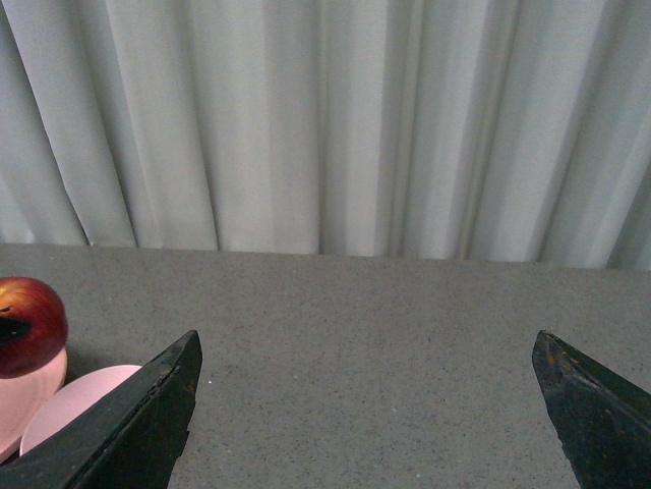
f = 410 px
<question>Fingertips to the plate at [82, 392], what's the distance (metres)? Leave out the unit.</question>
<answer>0.398</answer>
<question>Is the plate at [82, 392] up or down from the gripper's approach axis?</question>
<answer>down</answer>
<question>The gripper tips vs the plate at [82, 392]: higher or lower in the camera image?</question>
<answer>higher</answer>
